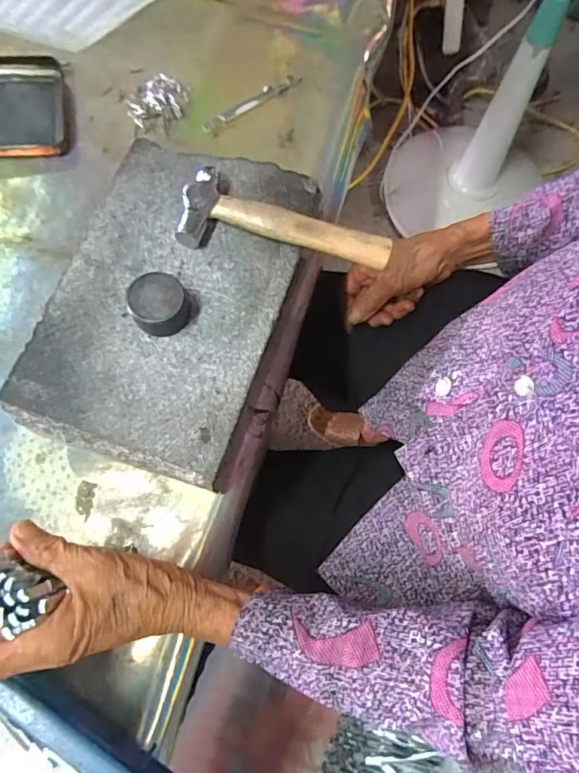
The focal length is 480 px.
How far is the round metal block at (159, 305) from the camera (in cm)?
32.6
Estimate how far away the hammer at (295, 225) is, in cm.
34.7
